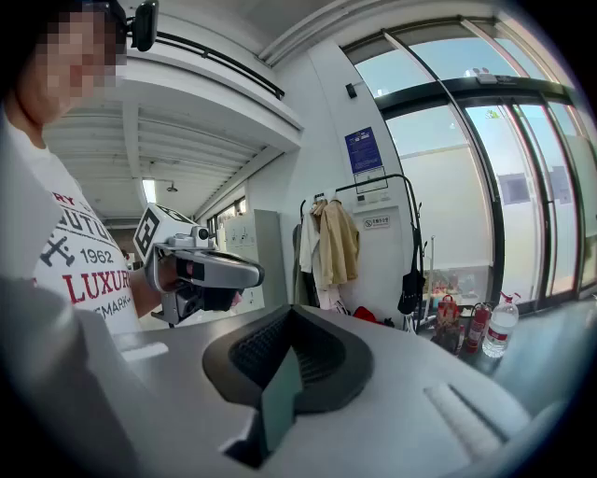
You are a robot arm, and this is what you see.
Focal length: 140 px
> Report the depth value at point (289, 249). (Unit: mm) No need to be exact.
925 millimeters.
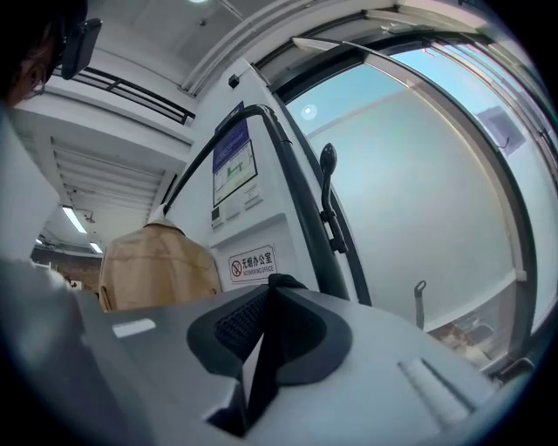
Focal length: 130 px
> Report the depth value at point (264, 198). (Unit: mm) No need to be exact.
427 millimeters.
